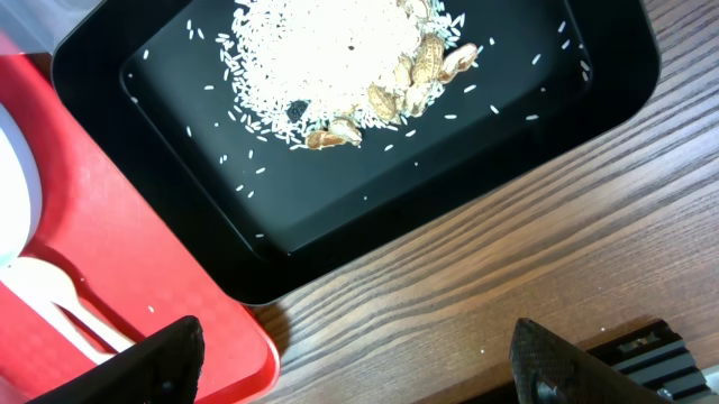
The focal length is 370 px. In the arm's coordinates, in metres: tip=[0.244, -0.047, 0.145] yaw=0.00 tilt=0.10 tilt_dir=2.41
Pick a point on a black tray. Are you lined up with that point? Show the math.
Black tray: at (322, 225)
Spot straight below the gripper: (374, 171)
Error right in the image ≈ -0.036 m
Error up in the image ≈ -0.040 m
Image right, in the arm's axes = (cos(yaw), sin(yaw)) = (cos(0.00), sin(0.00)) = (1.000, 0.000)
Image up, in the arm's axes = (-sin(yaw), cos(yaw)) = (0.000, 1.000)
Move = error right · image right + error up · image up = -0.036 · (1.000, 0.000) + (-0.040) · (0.000, 1.000) = (-0.036, -0.040) m
Target = tip + move = (0.244, -0.047) + (-0.036, -0.040) = (0.208, -0.087) m
Length of the move = √((-0.036)² + (-0.040)²) = 0.054 m
Lined up (within 0.02 m)? 0.054 ≥ 0.02, so no
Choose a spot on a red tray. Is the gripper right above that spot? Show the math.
Red tray: at (103, 237)
Spot straight below the gripper: (374, 171)
Error right in the image ≈ -0.207 m
Error up in the image ≈ -0.058 m
Image right, in the arm's axes = (cos(yaw), sin(yaw)) = (cos(0.00), sin(0.00)) = (1.000, 0.000)
Image up, in the arm's axes = (-sin(yaw), cos(yaw)) = (0.000, 1.000)
Move = error right · image right + error up · image up = -0.207 · (1.000, 0.000) + (-0.058) · (0.000, 1.000) = (-0.207, -0.058) m
Target = tip + move = (0.244, -0.047) + (-0.207, -0.058) = (0.037, -0.105) m
Length of the move = √((-0.207)² + (-0.058)²) = 0.215 m
Lined up (within 0.02 m)? 0.215 ≥ 0.02, so no
